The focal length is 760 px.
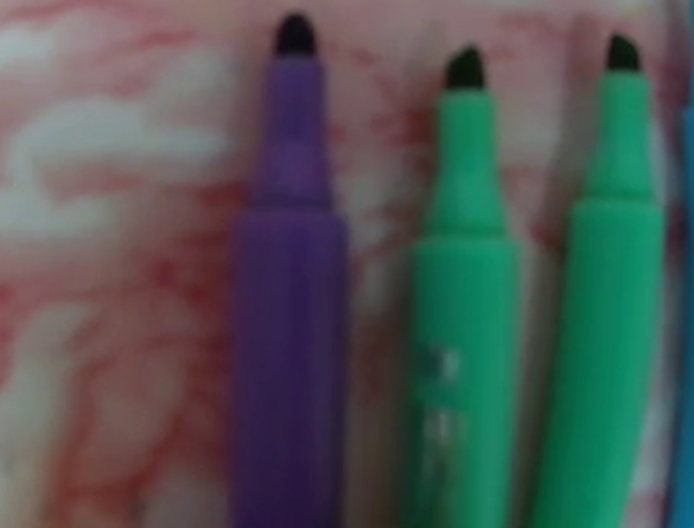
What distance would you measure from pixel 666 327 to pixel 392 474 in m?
0.052

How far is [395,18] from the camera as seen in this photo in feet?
0.347

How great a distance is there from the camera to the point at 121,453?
98mm

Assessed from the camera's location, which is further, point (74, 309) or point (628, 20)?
point (628, 20)

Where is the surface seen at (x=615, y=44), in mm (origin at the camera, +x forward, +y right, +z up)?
(107, 43, 33)

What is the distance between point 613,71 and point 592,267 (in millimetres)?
30

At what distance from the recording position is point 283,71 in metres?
0.095

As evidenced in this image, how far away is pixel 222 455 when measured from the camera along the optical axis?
0.101 metres

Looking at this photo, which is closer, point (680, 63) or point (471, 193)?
point (471, 193)

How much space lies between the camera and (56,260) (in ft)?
0.312

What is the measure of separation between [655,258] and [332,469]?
0.054 m

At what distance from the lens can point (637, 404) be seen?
0.102m

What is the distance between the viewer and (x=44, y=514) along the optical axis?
9.5 centimetres

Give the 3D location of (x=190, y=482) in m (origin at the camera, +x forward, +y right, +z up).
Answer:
(0.100, -0.021, -0.030)

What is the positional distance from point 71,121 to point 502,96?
0.206 feet

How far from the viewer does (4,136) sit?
0.304 ft

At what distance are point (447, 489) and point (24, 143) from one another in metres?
0.074

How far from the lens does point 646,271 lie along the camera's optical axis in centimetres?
10.2

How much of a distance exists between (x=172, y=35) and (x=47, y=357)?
1.86 inches

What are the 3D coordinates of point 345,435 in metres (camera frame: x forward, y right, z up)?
(0.095, 0.000, -0.022)

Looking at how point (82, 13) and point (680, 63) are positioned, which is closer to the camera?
point (82, 13)
